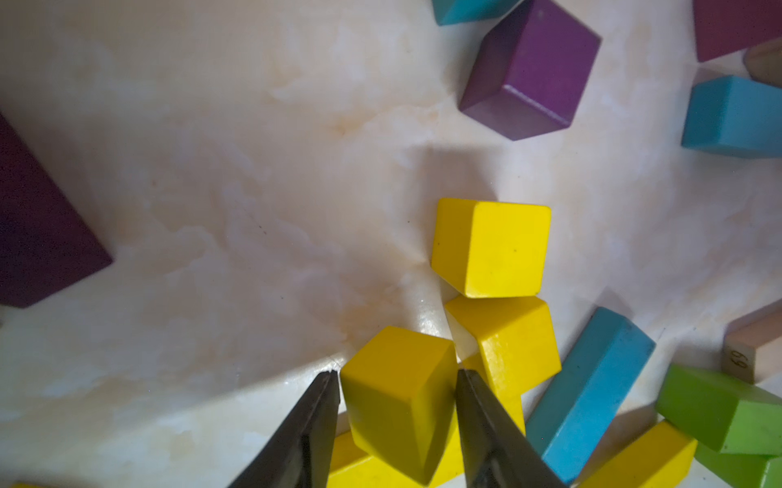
Question: I need the width of the yellow cube at x=490, y=236.
Answer: approximately 40 mm

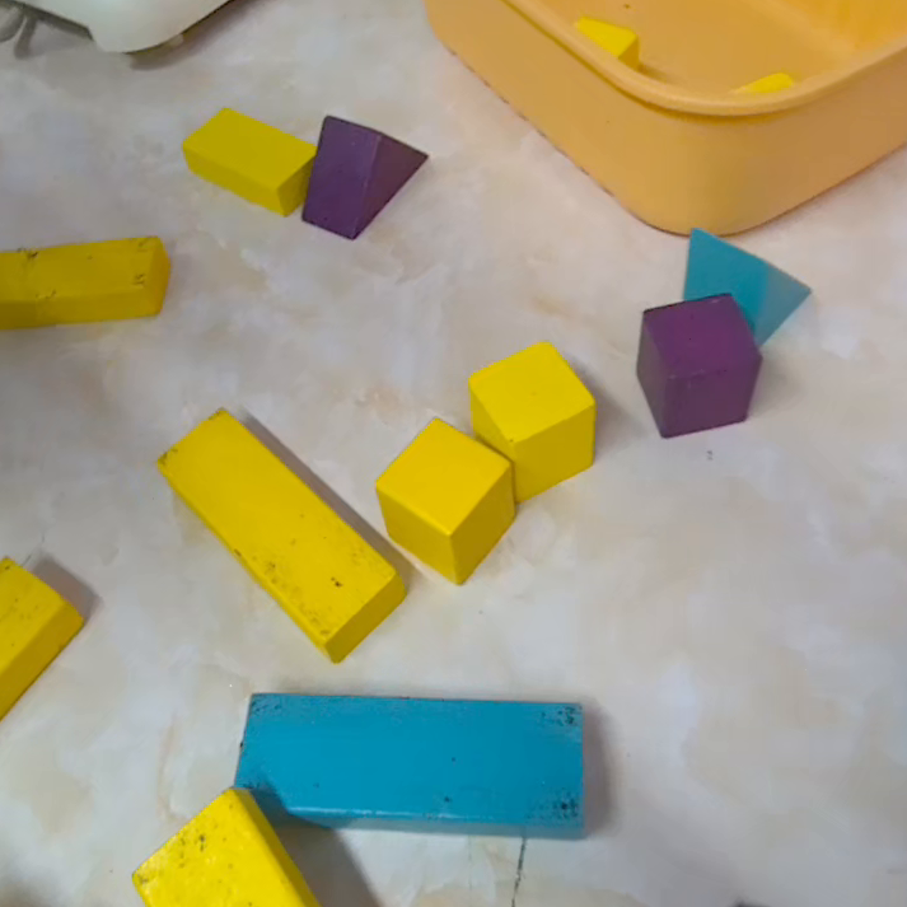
Question: I need the width of the cube at x=529, y=403.
Answer: approximately 35 mm

